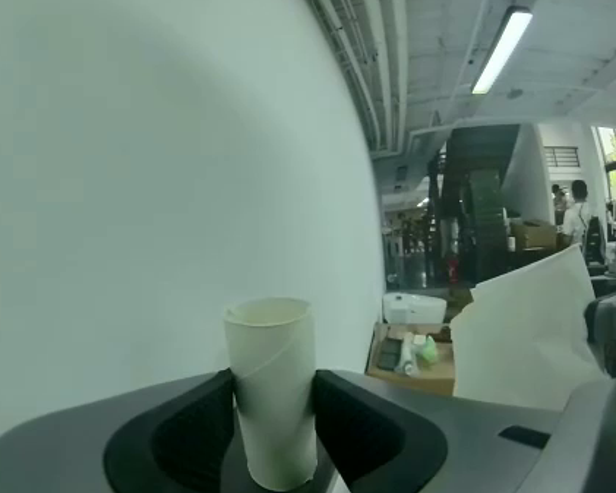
From the lens, the spot at pixel (82, 174) is about 75 millimetres away.
The camera's distance to the spot at pixel (433, 312) comes out to 1613 millimetres.
A straight line from the spot at pixel (199, 328) to the spot at pixel (218, 82) would be 234 millimetres long.
